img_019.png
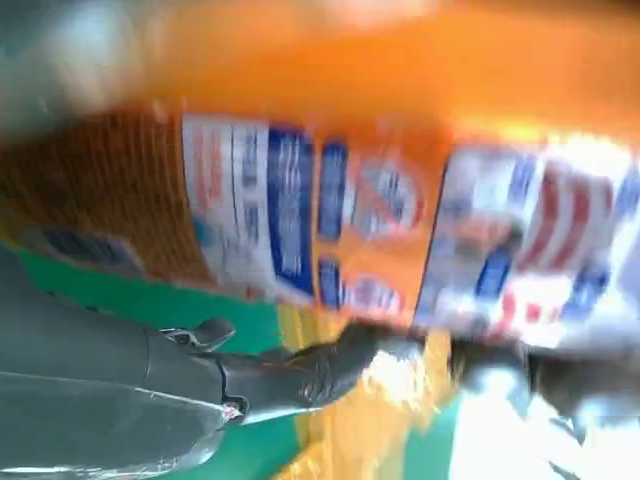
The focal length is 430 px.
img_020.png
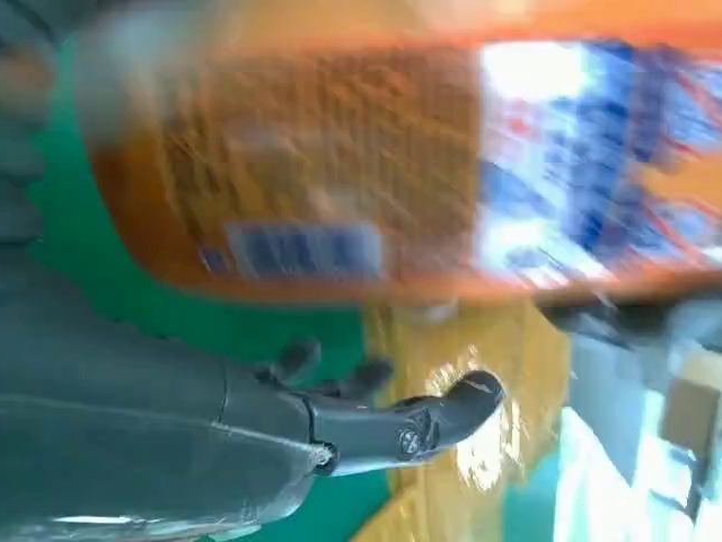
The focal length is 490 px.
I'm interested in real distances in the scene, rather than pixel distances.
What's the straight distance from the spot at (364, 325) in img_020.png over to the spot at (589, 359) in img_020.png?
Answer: roughly 96.9 cm
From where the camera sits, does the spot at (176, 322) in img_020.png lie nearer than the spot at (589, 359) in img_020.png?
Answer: yes
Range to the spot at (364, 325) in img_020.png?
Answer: roughly 31.7 cm
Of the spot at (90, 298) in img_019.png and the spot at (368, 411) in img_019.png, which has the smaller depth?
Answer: the spot at (90, 298) in img_019.png
